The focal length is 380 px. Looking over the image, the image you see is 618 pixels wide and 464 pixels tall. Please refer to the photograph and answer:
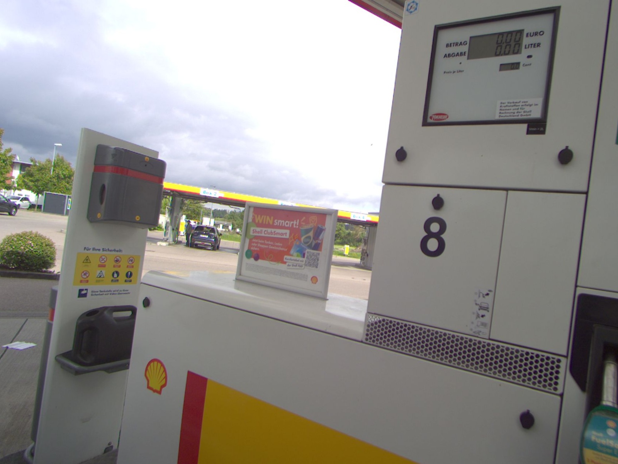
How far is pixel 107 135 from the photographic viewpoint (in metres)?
2.08

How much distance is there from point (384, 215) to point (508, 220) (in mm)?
9393

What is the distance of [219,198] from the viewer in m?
27.3

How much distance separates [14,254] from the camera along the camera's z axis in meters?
8.24

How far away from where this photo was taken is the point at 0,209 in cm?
3110

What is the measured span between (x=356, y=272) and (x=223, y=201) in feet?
34.5

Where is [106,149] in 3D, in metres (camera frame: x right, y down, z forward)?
(-1.06, -0.42, 2.10)

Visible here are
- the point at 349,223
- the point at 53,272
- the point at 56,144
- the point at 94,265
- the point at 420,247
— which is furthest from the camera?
the point at 56,144

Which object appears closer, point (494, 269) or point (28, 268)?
point (28, 268)

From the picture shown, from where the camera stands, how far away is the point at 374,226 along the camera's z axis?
2871 centimetres

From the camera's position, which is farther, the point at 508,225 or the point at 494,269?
the point at 494,269

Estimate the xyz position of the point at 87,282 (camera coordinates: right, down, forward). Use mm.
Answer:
(-4724, 1038, 8480)

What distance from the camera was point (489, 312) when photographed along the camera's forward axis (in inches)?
551

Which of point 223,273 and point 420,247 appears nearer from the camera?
point 223,273

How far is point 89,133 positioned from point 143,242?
61 cm

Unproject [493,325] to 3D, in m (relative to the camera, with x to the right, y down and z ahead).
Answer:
(5.10, 2.49, 10.16)

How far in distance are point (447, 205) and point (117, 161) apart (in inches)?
1247

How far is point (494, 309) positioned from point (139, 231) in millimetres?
15612

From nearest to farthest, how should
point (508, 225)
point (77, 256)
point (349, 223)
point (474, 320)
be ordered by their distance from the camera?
point (474, 320)
point (77, 256)
point (508, 225)
point (349, 223)

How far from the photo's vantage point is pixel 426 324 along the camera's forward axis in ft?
29.1

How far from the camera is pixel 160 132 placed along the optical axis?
6.92ft

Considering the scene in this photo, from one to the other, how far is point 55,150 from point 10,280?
4957 centimetres

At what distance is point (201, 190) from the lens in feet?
79.1
